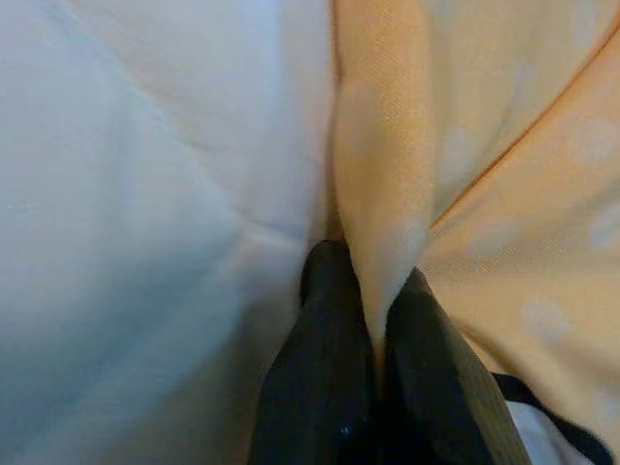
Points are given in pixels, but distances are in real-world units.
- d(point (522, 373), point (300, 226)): 2.3 inches.
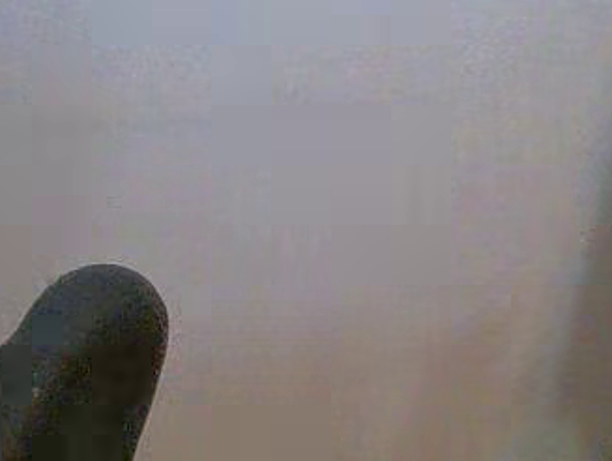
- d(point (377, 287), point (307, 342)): 2.4 inches.
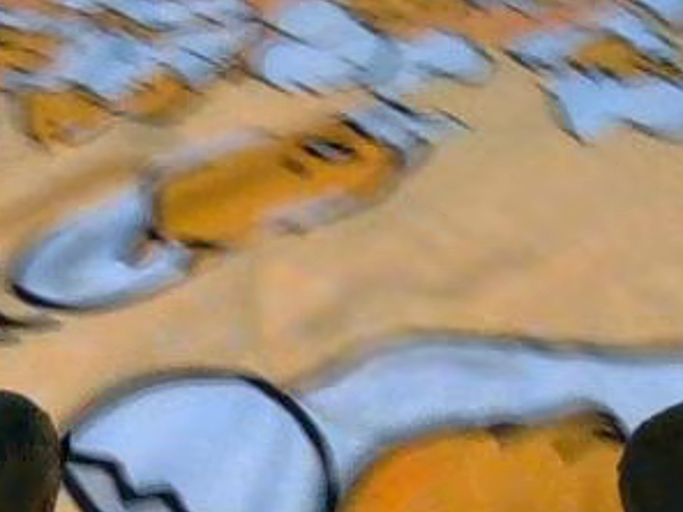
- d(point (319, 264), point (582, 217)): 5.9 inches.
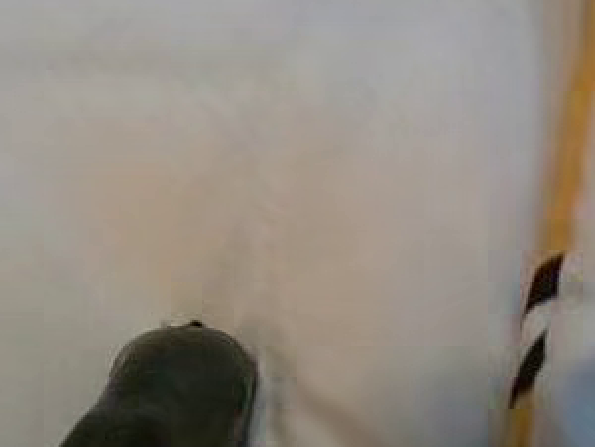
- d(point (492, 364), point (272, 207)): 1.3 inches.
